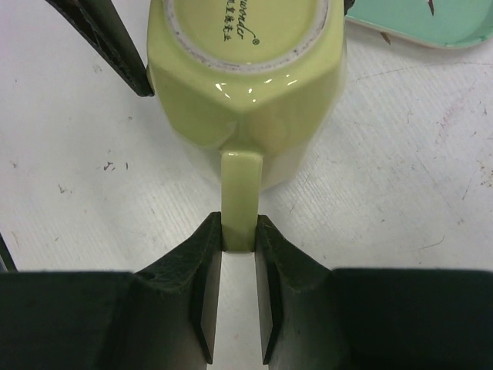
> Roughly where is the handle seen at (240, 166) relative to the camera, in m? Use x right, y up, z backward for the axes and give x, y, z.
-0.002, 0.007, -0.119
